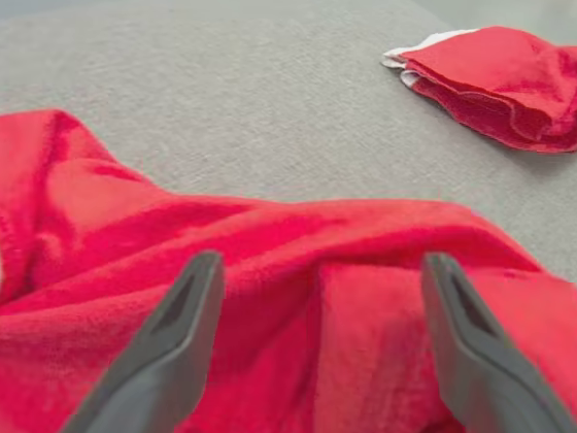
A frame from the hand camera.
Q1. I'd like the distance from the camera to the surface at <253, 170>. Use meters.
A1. about 0.268 m

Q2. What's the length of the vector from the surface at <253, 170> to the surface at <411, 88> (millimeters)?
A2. about 182 mm

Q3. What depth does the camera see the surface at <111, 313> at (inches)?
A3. about 5.4 in

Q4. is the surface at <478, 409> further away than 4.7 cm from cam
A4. yes

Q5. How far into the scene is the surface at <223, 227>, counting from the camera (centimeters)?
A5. about 15.1 cm

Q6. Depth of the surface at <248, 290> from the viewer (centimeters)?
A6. about 13.6 cm

